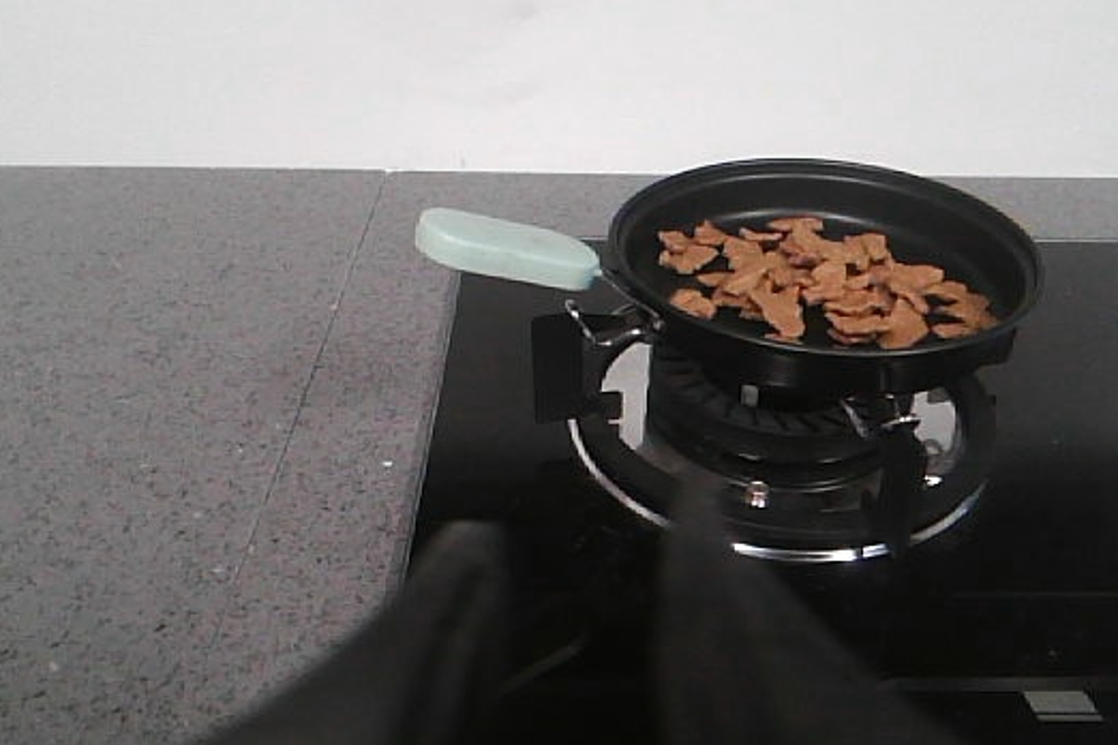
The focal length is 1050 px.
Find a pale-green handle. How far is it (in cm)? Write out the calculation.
Position in the image: (480, 245)
Endpoints: (415, 231), (598, 268)
Apparent span = √((598 − 415)² + (268 − 231)²) = 187 px
Real span ≈ 6.3 cm
Distance from the camera = focal length × real span / apparent span = 1050 × 6.3 / 187 = 35.4 cm
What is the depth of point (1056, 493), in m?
0.417
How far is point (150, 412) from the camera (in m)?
0.457
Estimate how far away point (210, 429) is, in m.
0.448
